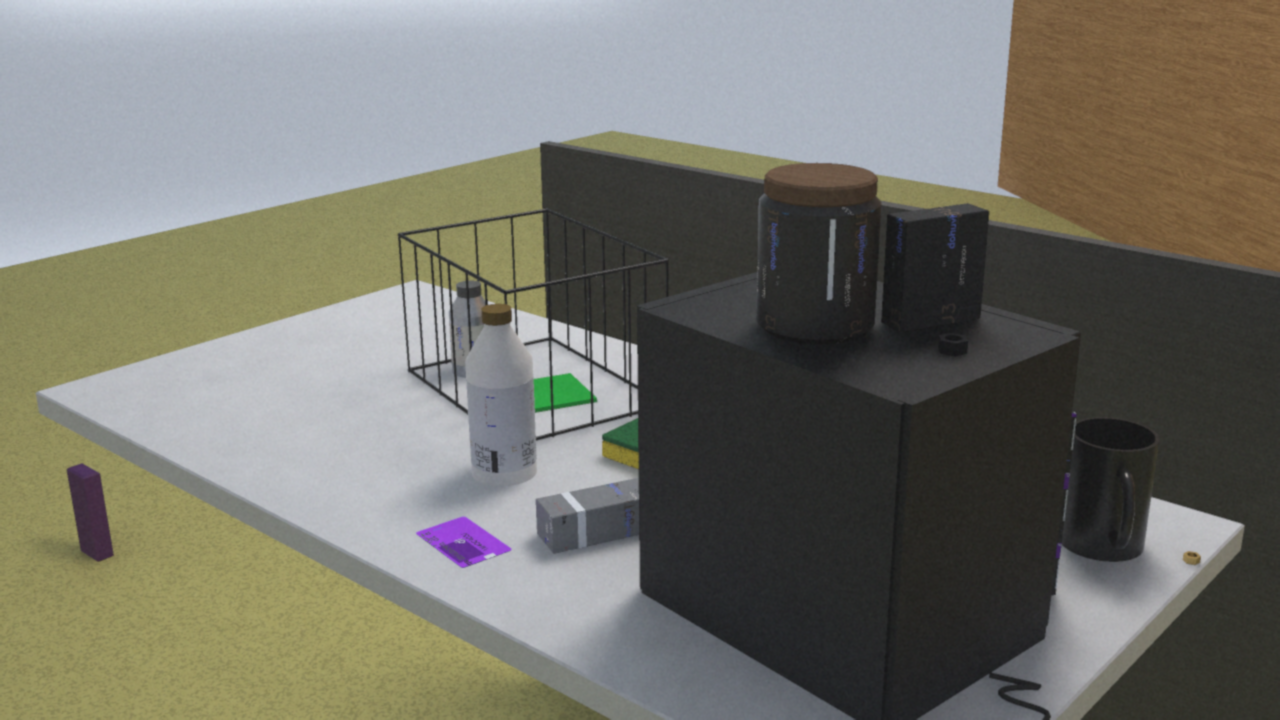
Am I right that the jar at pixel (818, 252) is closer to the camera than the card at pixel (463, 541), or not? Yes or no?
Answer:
yes
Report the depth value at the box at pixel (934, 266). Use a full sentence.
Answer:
The z-distance from the camera to the box at pixel (934, 266) is 1.004 m.
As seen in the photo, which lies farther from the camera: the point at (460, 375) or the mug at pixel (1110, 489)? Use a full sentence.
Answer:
Between the point at (460, 375) and the mug at pixel (1110, 489), the object deeper in the scene is the point at (460, 375).
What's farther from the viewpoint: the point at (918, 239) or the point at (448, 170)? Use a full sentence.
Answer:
Of the two, the point at (918, 239) and the point at (448, 170), the farther is the point at (448, 170).
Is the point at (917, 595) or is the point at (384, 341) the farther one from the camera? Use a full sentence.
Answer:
Between the point at (384, 341) and the point at (917, 595), the one that lies farther from the camera is the point at (384, 341).
